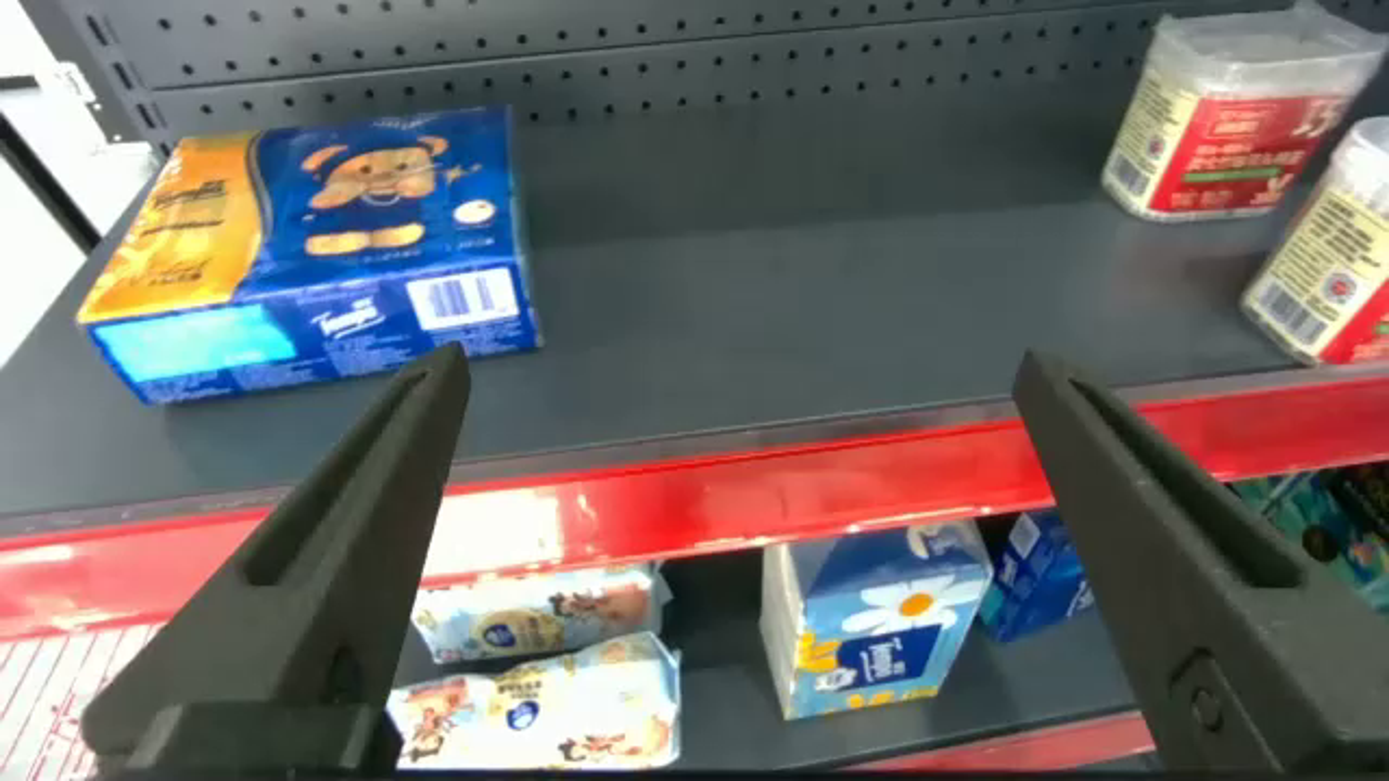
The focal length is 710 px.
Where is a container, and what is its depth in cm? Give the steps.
Position in the image: (1251, 83)
Edges: (1142, 78), (1319, 143)
Size in pixels = sqrt((1319 - 1142)^2 + (143 - 78)^2) = 189 px
Physical size ≈ 8.8 cm
Depth = focal length * physical size / size in pixels = 710 * 8.8 / 189 = 33.1 cm
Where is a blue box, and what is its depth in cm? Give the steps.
Position in the image: (320, 257)
Edges: (95, 282), (517, 225)
Size in pixels = sqrt((517 - 95)^2 + (282 - 225)^2) = 426 px
Physical size ≈ 16.0 cm
Depth = focal length * physical size / size in pixels = 710 * 16.0 / 426 = 26.7 cm
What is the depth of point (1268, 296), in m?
0.305
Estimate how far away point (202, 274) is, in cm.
26.6
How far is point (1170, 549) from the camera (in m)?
0.086
